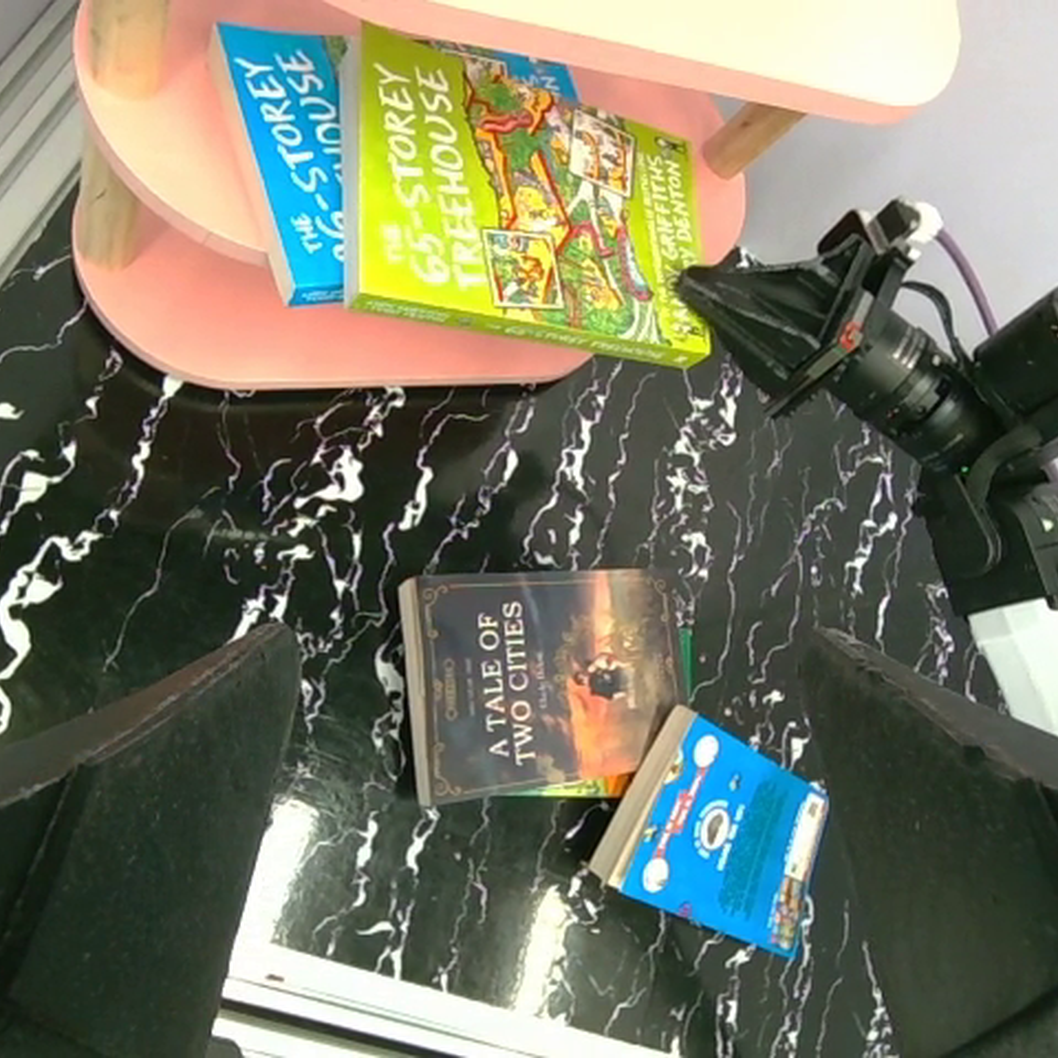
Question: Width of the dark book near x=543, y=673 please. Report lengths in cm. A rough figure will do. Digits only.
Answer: 14

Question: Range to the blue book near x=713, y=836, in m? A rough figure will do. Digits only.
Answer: 0.62

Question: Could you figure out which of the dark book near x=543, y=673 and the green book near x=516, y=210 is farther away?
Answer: dark book

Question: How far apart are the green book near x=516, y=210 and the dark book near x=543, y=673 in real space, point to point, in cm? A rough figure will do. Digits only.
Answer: 31

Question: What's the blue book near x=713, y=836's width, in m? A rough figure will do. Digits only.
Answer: 0.13

